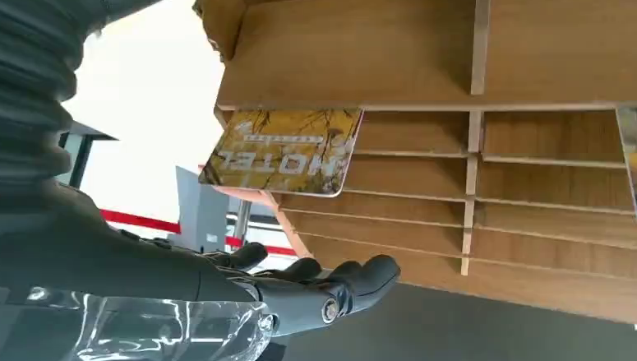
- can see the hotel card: yep
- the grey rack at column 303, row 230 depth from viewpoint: not found
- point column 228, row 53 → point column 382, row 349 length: 10.1 in
